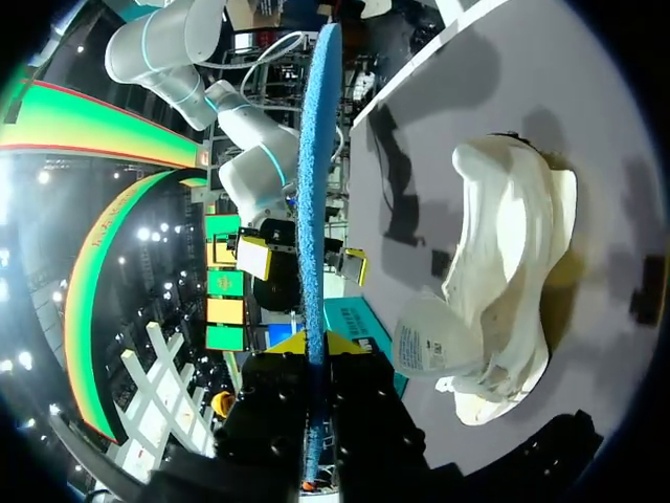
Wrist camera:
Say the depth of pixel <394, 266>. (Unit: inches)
around 19.5 in
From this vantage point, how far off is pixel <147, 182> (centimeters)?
around 355.5 cm
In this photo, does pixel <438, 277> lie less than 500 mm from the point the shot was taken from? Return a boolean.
true
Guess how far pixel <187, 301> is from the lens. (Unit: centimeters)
around 579.6 cm
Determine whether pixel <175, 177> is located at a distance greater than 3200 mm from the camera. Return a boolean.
true
